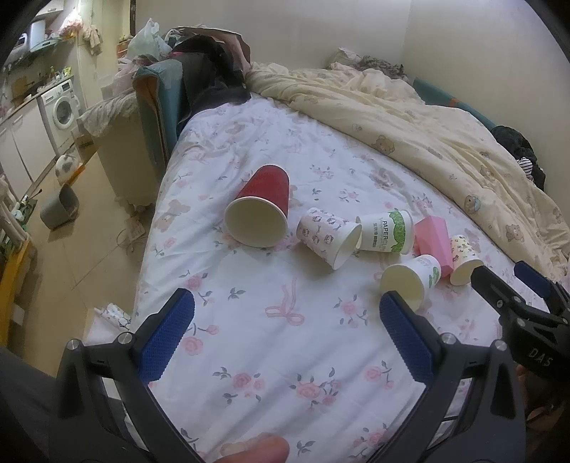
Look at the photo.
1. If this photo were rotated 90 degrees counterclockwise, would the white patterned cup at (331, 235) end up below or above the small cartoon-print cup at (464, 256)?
below
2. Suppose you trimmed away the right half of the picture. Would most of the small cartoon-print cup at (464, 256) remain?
no
